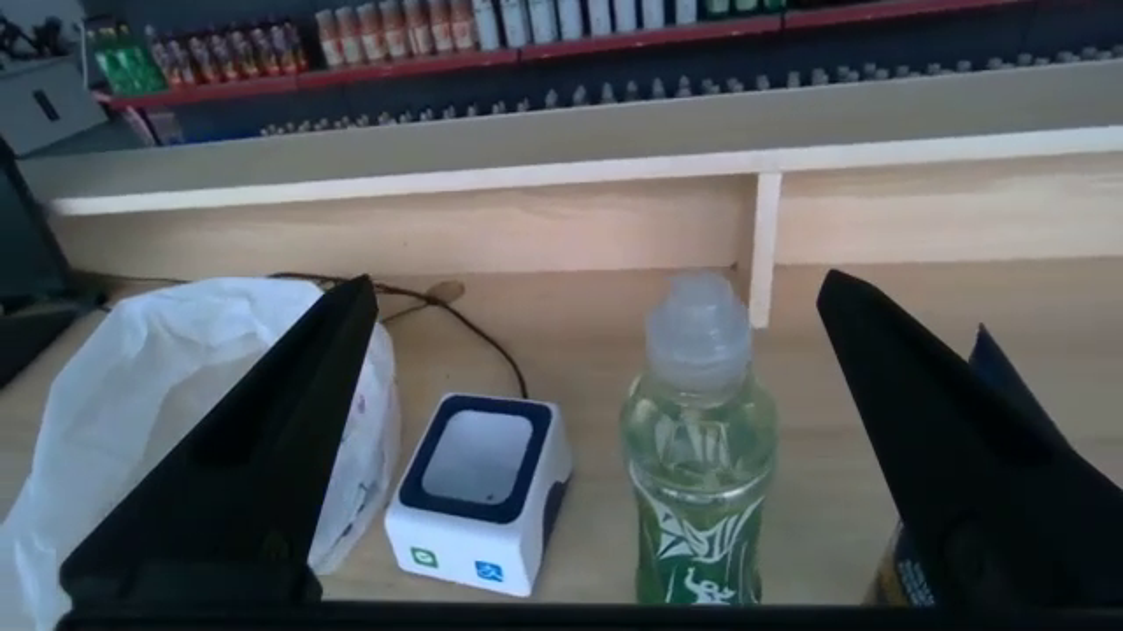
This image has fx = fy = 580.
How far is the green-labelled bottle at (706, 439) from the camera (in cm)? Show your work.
Physical size ≈ 6.2 cm
Edges: (623, 439), (776, 439)
Size in the image = 776 - 623 = 153 px
Depth = focal length * physical size / size in the image = 580 * 6.2 / 153 = 23.5 cm
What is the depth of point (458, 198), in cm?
62.6
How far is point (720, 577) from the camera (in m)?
0.267
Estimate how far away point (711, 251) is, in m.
0.614
